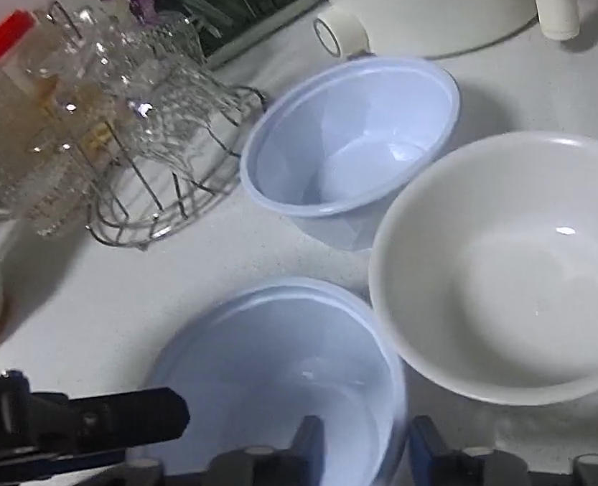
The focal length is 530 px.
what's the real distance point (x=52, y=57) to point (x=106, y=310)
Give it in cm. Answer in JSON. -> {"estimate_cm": 19.8}
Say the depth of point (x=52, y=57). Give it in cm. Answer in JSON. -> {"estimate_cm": 36.0}
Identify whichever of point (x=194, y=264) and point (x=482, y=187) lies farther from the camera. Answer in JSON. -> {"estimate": "point (x=194, y=264)"}
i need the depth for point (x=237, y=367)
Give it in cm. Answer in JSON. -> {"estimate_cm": 20.2}
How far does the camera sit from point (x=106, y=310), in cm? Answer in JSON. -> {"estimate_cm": 34.1}
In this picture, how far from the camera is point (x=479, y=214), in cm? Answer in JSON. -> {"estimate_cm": 22.2}
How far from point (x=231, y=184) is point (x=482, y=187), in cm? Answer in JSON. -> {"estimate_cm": 18.9}
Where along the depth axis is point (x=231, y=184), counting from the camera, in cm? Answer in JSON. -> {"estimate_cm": 36.0}
